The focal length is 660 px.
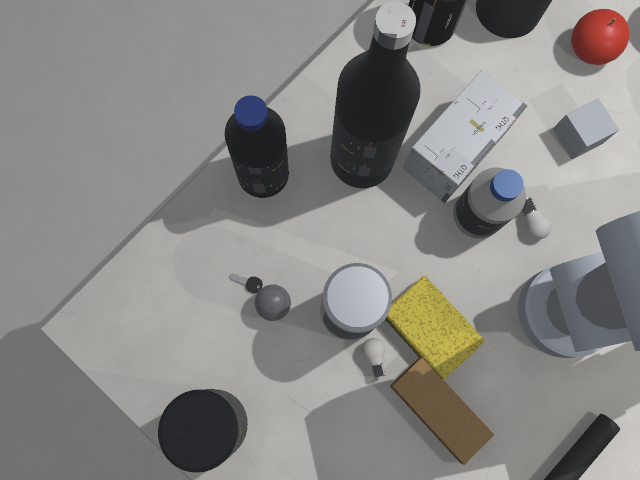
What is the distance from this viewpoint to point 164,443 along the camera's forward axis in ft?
1.982

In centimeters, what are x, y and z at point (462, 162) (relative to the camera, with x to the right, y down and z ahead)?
(15.3, -8.3, 71.0)

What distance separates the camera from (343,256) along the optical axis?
0.758 m

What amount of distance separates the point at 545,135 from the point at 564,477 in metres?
0.388

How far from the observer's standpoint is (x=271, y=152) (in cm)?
64.6

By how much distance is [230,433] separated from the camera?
60.7 centimetres

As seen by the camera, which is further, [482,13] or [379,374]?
[482,13]

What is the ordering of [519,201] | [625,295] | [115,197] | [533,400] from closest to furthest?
[625,295]
[519,201]
[533,400]
[115,197]

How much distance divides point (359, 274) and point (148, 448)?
0.863 m

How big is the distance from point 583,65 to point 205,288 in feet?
1.749

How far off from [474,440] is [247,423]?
24.0cm

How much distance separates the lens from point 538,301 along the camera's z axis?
716 mm

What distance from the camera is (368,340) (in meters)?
0.719

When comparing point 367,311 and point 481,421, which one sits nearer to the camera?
point 367,311

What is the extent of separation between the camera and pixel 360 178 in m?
0.741

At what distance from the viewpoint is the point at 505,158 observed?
0.788 m

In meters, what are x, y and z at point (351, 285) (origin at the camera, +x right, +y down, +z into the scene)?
(0.030, 0.043, 0.628)
